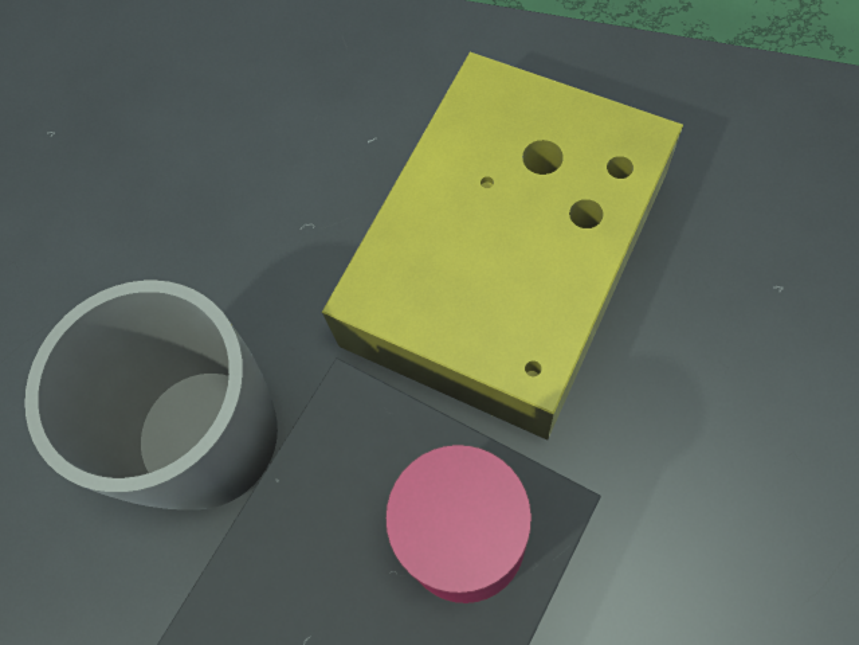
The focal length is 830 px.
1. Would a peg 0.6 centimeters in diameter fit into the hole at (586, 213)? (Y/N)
Y
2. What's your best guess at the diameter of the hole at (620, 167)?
0.9 centimeters
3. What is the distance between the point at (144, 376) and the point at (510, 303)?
12.1 centimeters
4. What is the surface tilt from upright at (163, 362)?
8 deg
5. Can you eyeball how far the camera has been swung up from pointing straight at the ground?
22 deg
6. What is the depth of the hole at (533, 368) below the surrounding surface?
0.9 centimeters
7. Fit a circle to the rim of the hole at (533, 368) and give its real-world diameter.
0.5 centimeters
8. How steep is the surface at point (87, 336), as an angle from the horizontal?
89 deg
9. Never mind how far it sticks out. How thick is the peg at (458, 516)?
3.3 centimeters
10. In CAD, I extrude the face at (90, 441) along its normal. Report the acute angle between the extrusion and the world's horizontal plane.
4 deg
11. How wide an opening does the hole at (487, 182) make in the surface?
0.4 centimeters
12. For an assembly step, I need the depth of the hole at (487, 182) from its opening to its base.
0.3 centimeters
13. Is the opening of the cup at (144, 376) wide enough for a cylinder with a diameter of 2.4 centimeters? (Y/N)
Y
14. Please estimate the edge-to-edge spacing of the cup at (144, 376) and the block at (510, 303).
2.5 centimeters
